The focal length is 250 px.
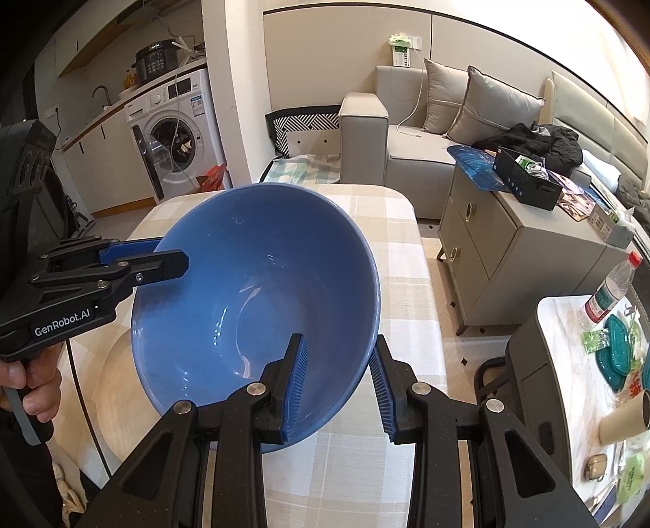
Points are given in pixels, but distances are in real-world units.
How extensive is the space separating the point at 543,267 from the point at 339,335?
0.586 meters

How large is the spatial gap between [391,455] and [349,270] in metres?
0.203

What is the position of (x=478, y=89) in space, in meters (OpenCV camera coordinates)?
(0.654, -0.883, 0.744)

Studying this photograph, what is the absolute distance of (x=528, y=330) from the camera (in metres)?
0.428

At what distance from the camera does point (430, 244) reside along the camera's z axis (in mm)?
1060

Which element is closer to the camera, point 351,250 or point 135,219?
point 351,250

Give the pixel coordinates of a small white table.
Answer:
(569,325)

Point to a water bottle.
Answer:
[613, 284]

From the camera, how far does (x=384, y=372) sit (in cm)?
9.1

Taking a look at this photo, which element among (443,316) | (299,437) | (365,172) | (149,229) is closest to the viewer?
(299,437)

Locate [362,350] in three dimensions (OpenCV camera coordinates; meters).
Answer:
(0.012, 0.032, 0.111)

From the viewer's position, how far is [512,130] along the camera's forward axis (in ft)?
2.719

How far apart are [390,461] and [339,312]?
18.1 centimetres

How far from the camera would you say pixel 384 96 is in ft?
3.809

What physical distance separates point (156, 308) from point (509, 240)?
0.588m

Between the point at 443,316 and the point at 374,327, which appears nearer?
the point at 374,327

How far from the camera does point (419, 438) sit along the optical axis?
62 millimetres

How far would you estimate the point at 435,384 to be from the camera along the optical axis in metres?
0.255

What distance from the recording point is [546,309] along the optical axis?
15.91 inches
